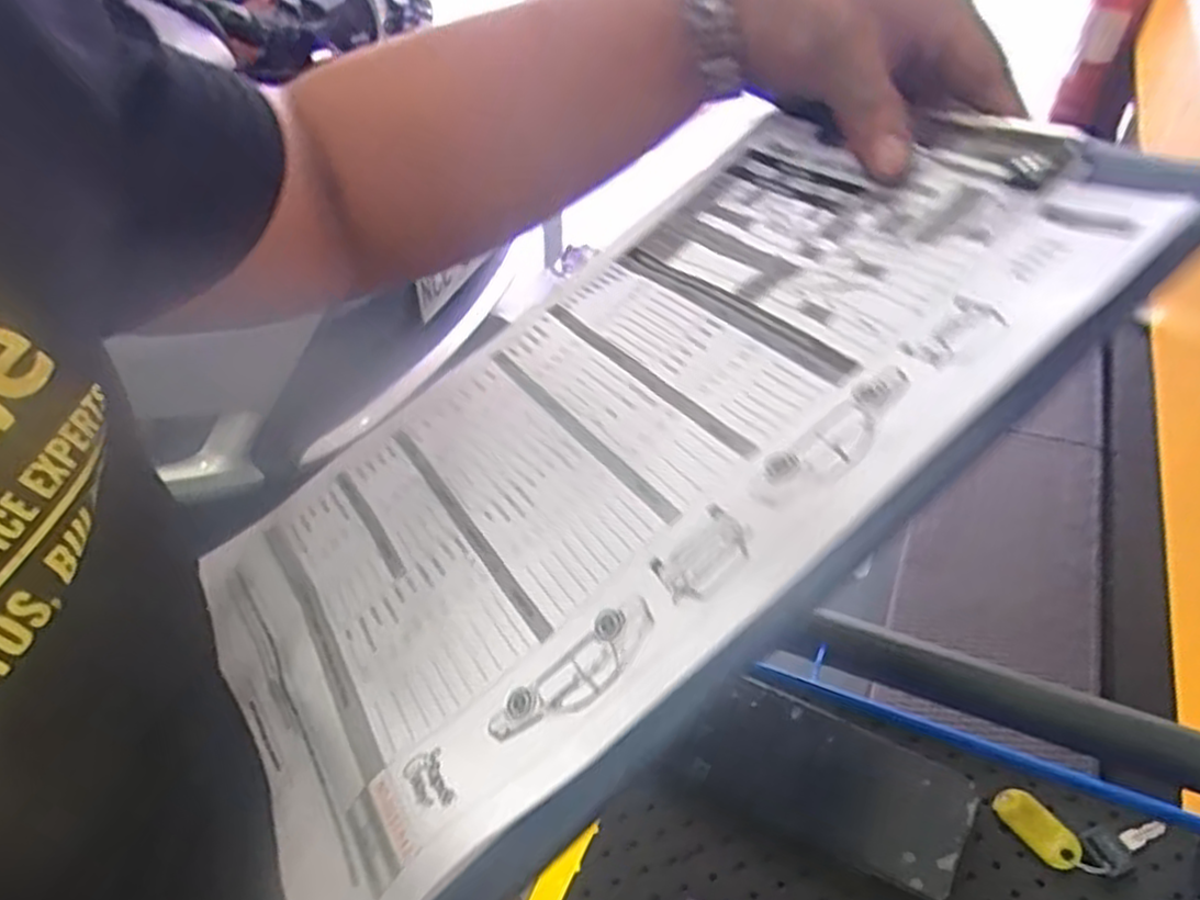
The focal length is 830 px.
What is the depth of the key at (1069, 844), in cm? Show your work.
Endpoints: (992, 798), (1159, 837)
Actual size ≈ 9.0 cm
Size in the image = √((1159 − 992)² + (837 − 798)²) = 171 px
Depth = focal length × actual size ÷ size in the image = 830 × 9.0 ÷ 171 = 43.7 cm
